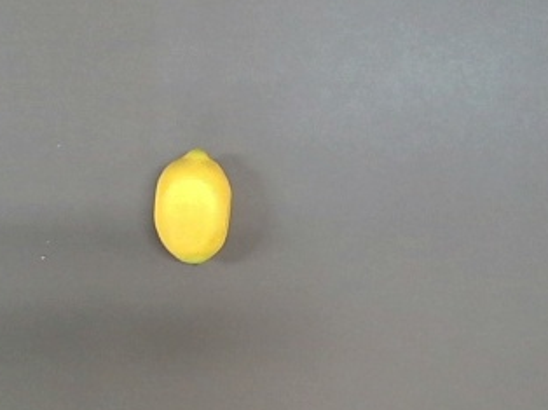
Point to the lemon, then give the depth in m. Write "null" for anything that's not in the picture.
Answer:
x=191, y=206, 0.533 m
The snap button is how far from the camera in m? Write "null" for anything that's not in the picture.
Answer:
null
